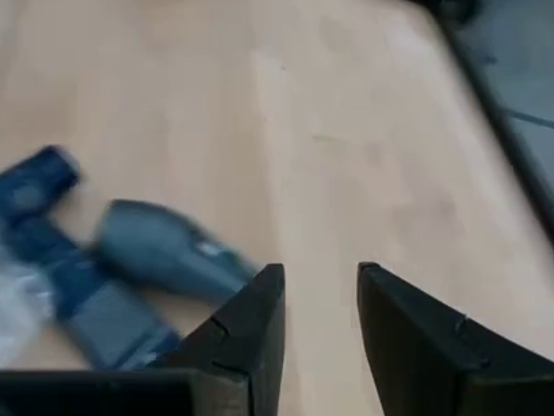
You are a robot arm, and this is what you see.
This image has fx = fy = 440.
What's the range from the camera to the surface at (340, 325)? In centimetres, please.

29.0

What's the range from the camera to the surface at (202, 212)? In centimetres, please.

29.6

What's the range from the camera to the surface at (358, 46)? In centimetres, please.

50.1

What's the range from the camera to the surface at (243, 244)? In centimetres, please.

29.4

